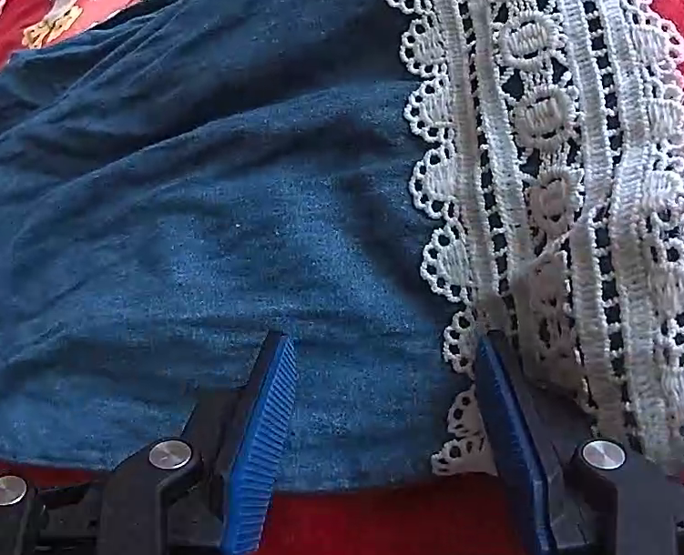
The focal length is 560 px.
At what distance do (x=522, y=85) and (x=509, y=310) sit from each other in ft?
0.165

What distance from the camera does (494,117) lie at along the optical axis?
0.119 metres

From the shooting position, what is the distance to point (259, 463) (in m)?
0.090

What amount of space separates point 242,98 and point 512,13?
3.21 inches

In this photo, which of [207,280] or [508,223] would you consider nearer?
[508,223]

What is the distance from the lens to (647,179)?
9.1 cm

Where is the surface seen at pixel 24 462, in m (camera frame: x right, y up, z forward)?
(-0.104, -0.063, 0.154)

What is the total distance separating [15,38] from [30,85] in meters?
0.256

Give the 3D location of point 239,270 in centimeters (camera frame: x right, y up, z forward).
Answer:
(-2.6, 0.1, 14.3)

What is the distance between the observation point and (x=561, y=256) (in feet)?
0.324

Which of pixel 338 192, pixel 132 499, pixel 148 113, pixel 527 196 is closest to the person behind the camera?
pixel 132 499

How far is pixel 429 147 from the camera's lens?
0.422 ft

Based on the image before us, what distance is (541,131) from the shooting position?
0.362ft

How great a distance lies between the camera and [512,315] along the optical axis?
0.111m

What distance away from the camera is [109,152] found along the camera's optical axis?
0.188 metres

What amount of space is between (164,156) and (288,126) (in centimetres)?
4.7

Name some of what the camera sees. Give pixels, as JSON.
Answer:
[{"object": "white lace hem", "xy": [573, 123]}]

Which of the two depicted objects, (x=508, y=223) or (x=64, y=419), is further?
(x=64, y=419)
